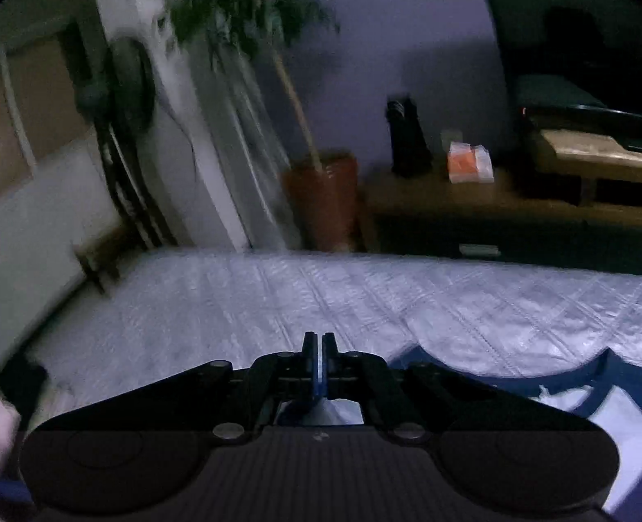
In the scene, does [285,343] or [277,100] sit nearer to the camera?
[285,343]

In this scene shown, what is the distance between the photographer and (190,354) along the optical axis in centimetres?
26.2

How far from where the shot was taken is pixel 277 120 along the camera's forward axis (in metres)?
1.031

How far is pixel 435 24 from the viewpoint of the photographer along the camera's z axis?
25.69 inches

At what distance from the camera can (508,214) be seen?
0.538 m

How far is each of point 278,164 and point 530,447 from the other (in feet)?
3.413

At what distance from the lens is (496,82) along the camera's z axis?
2.210 feet

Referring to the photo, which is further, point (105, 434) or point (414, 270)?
point (414, 270)

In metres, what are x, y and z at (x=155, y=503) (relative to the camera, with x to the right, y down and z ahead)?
(-0.028, 0.040, 0.032)

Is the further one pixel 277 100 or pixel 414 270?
pixel 277 100

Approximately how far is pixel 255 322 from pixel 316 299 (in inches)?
2.44

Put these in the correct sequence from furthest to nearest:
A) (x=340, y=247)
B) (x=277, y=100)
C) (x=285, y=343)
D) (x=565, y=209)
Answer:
(x=277, y=100)
(x=340, y=247)
(x=565, y=209)
(x=285, y=343)

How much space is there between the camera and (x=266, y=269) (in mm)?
355

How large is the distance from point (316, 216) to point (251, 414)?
708 mm

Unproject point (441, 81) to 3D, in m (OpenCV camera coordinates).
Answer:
(0.367, -0.553, 0.758)

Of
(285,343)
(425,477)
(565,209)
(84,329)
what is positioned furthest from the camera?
(565,209)

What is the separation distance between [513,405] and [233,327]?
0.853ft

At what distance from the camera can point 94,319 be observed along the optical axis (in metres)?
0.380

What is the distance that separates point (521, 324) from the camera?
0.188 meters

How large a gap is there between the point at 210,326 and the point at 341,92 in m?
0.920

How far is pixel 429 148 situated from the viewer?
0.892 m

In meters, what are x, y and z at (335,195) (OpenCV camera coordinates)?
(0.035, -0.160, 0.727)

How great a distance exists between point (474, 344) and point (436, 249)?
52.6cm
